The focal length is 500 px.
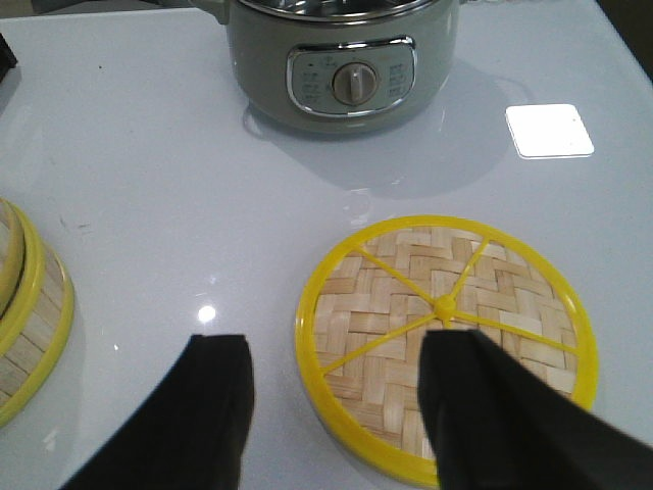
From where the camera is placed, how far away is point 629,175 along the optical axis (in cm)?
49.5

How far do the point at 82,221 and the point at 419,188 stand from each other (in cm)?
32.7

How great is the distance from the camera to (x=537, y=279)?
39.7cm

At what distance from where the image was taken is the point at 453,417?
83 millimetres

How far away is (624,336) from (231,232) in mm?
338

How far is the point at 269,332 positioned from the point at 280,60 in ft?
0.800

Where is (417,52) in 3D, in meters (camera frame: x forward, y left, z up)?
(0.462, -0.087, 0.165)

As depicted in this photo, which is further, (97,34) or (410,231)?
(97,34)

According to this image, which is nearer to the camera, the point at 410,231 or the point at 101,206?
the point at 410,231

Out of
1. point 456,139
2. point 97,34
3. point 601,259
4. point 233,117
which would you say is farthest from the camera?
point 97,34

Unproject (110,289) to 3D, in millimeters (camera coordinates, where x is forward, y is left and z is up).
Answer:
(435, 183, -48)

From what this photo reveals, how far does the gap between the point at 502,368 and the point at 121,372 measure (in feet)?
1.190

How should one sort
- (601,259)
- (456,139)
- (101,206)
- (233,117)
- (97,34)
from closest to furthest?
1. (601,259)
2. (101,206)
3. (456,139)
4. (233,117)
5. (97,34)

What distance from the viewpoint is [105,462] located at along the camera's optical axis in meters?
0.069

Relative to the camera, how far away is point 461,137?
0.537 m

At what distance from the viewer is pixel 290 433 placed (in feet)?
1.168

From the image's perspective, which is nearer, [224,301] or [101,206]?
[224,301]

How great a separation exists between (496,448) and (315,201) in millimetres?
419

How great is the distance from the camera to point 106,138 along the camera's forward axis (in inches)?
21.89

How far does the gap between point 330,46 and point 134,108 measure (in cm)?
27.1

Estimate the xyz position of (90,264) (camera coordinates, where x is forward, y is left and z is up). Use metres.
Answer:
(0.452, 0.208, -0.028)

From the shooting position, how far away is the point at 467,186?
0.494 metres

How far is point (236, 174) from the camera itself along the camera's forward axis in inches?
20.29
